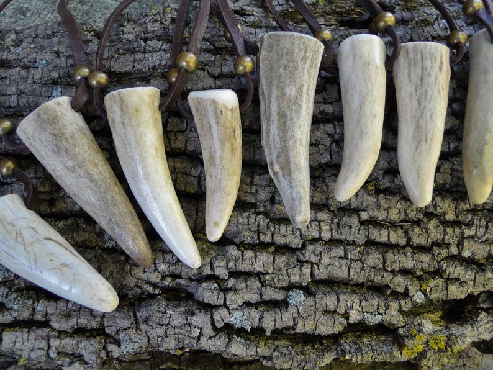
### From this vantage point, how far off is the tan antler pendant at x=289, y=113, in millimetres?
178 millimetres

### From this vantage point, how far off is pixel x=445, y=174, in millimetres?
194 millimetres

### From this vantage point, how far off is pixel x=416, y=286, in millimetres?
190 millimetres

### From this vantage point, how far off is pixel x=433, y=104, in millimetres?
181 millimetres

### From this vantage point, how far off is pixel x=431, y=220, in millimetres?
192 millimetres

